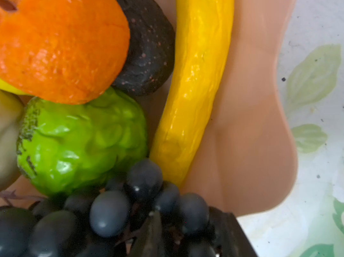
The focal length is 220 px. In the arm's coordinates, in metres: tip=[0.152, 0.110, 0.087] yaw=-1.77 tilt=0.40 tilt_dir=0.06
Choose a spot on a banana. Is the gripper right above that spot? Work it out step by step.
Banana: pixel (198, 33)
Spot straight below the gripper: (188, 226)
Error right in the picture ≈ 0.004 m
Error up in the picture ≈ 0.081 m
Picture right, in the arm's axes = (cos(yaw), sin(yaw)) = (cos(-1.77), sin(-1.77)) = (-0.198, -0.980)
Picture up, in the arm's axes = (-sin(yaw), cos(yaw)) = (0.980, -0.198)
Move = error right * picture right + error up * picture up = 0.004 * (-0.198, -0.980) + 0.081 * (0.980, -0.198) = (0.079, -0.020) m
Goal = tip + move = (0.152, 0.110) + (0.079, -0.020) = (0.231, 0.090) m
Distance to move = sqrt(0.079^2 + (-0.020)^2) = 0.081 m
Lined up (within 0.02 m)? 0.081 >= 0.02, so no
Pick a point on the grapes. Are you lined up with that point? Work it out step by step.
Grapes: pixel (55, 231)
Spot straight below the gripper: (188, 226)
Error right in the picture ≈ -0.048 m
Error up in the picture ≈ 0.006 m, after correcting for the viewing angle (in raw pixels, the point is below the landing spot)
Picture right, in the arm's axes = (cos(yaw), sin(yaw)) = (cos(-1.77), sin(-1.77)) = (-0.198, -0.980)
Picture up, in the arm's axes = (-sin(yaw), cos(yaw)) = (0.980, -0.198)
Move = error right * picture right + error up * picture up = -0.048 * (-0.198, -0.980) + 0.006 * (0.980, -0.198) = (0.015, 0.046) m
Goal = tip + move = (0.152, 0.110) + (0.015, 0.046) = (0.167, 0.156) m
Distance to move = sqrt(0.015^2 + 0.046^2) = 0.048 m
Lined up (within 0.02 m)? 0.048 >= 0.02, so no
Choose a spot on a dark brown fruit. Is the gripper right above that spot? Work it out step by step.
Dark brown fruit: pixel (145, 33)
Spot straight below the gripper: (188, 226)
Error right in the picture ≈ -0.026 m
Error up in the picture ≈ 0.083 m
Picture right, in the arm's axes = (cos(yaw), sin(yaw)) = (cos(-1.77), sin(-1.77)) = (-0.198, -0.980)
Picture up, in the arm's axes = (-sin(yaw), cos(yaw)) = (0.980, -0.198)
Move = error right * picture right + error up * picture up = -0.026 * (-0.198, -0.980) + 0.083 * (0.980, -0.198) = (0.086, 0.009) m
Goal = tip + move = (0.152, 0.110) + (0.086, 0.009) = (0.238, 0.119) m
Distance to move = sqrt(0.086^2 + 0.009^2) = 0.086 m
Lined up (within 0.02 m)? 0.086 >= 0.02, so no
